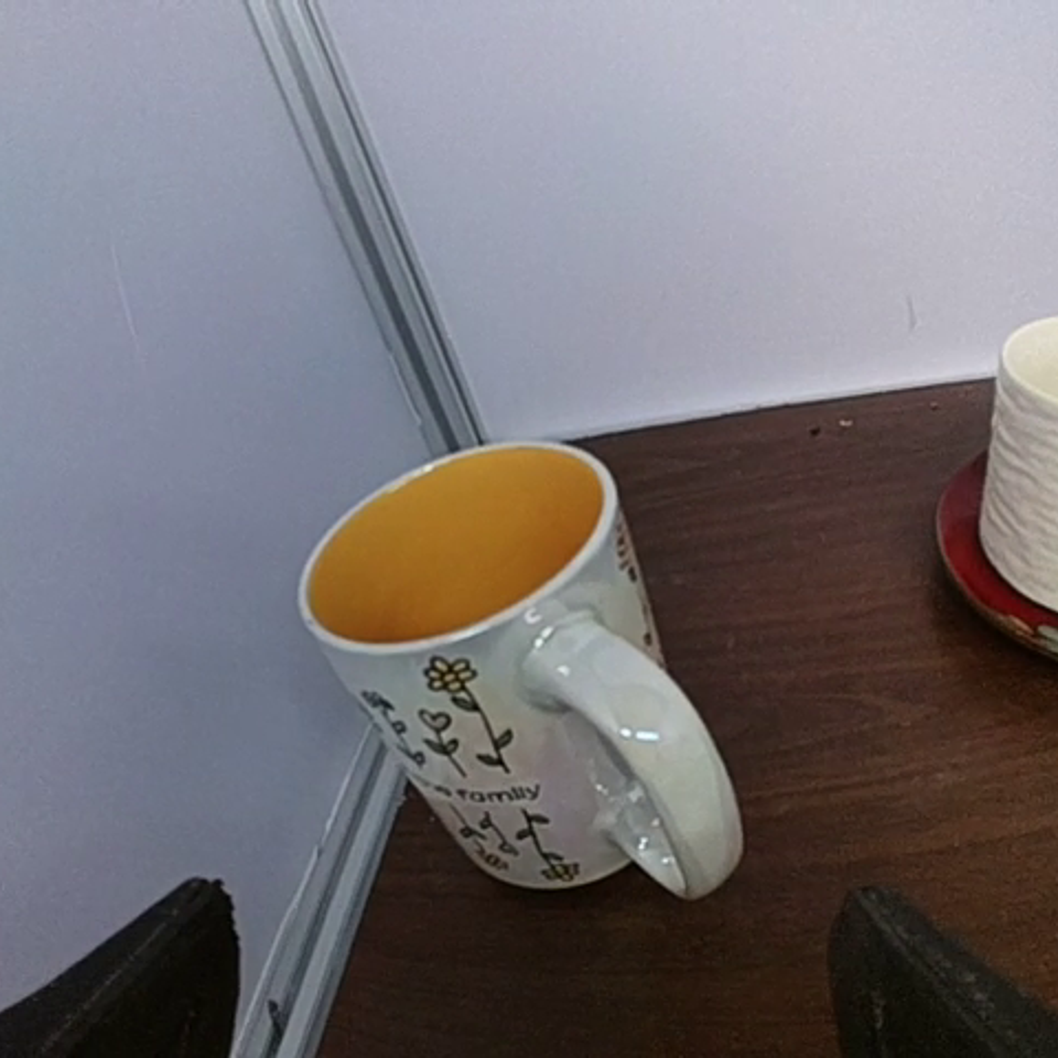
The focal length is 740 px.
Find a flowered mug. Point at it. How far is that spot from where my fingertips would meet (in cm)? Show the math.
Where the fingertips would meet: pixel (538, 936), depth ≈ 9.3 cm
Flowered mug: pixel (490, 664), depth ≈ 16.1 cm
Ahead = object depth - fingertip depth = 16.1 - 9.3 = 6.8 cm
Right of the fingertips ≈ -1.0 cm
Down from the fingertips ≈ -2.8 cm
Distance = √(ahead² + right² + down²) = √(6.8² + (-1.0)² + (-2.8)²) = 7.4 cm
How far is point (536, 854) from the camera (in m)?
0.206
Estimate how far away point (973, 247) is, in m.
0.371
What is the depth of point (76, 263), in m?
0.226
